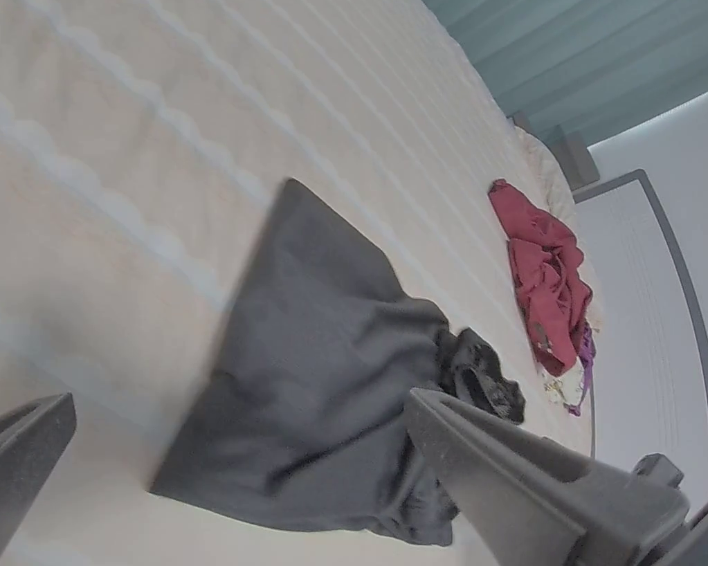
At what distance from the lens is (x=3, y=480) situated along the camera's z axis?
0.05m

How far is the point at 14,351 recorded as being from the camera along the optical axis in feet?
0.32

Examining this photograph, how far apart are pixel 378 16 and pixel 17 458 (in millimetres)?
733

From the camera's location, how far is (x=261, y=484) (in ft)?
0.54

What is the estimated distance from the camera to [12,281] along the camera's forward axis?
0.329 ft

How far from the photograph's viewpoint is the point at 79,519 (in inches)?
4.08

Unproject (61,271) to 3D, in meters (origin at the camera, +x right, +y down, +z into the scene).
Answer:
(-0.122, -0.001, 0.118)

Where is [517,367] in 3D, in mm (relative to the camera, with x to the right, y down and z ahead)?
(261, 135, 575)

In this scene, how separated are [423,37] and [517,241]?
20.17 inches

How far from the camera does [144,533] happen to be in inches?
4.87

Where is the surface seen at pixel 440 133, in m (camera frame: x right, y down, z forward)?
(0.151, -0.235, 0.568)

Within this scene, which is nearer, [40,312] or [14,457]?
[14,457]

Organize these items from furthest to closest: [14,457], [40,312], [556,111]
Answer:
[556,111] > [40,312] > [14,457]

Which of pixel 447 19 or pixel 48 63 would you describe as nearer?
pixel 48 63

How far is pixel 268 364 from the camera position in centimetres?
18.1

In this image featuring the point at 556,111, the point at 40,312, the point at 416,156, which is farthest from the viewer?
the point at 556,111

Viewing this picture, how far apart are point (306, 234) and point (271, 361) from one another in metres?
0.09

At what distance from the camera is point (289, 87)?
27.9 centimetres

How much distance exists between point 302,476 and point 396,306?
0.470 feet

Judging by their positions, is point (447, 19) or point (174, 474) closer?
point (174, 474)

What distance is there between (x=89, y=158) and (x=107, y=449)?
13.8 centimetres

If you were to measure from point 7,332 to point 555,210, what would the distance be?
4.631 feet

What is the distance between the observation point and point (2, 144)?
0.10m
